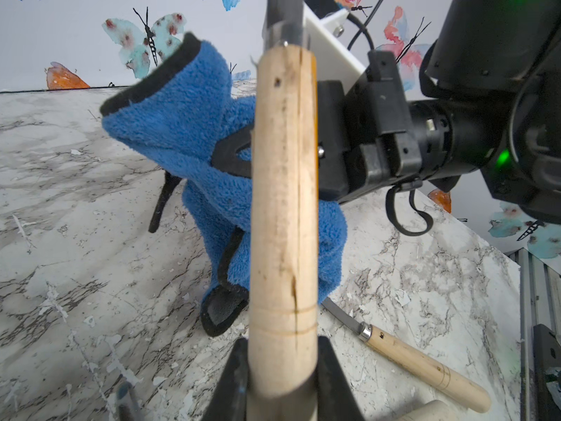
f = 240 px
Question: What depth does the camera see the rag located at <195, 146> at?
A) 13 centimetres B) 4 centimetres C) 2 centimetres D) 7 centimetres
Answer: A) 13 centimetres

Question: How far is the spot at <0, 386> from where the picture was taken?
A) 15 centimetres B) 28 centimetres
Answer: A) 15 centimetres

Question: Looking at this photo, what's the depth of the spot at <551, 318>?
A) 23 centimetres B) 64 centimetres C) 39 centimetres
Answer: C) 39 centimetres

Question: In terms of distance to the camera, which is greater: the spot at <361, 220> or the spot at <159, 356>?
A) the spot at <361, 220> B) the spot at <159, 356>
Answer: A) the spot at <361, 220>

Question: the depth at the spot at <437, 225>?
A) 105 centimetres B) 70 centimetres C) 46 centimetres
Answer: C) 46 centimetres

